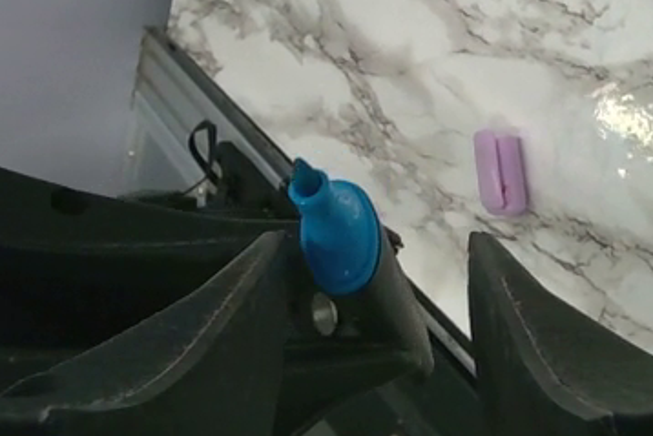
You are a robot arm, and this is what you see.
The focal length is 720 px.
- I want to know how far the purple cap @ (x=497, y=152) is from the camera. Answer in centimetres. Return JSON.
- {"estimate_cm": 37}
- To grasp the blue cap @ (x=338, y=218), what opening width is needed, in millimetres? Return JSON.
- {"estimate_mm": 15}
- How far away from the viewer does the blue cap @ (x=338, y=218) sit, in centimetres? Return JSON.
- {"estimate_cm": 15}
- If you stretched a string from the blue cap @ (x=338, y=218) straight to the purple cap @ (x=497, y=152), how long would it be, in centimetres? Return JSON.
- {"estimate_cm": 23}
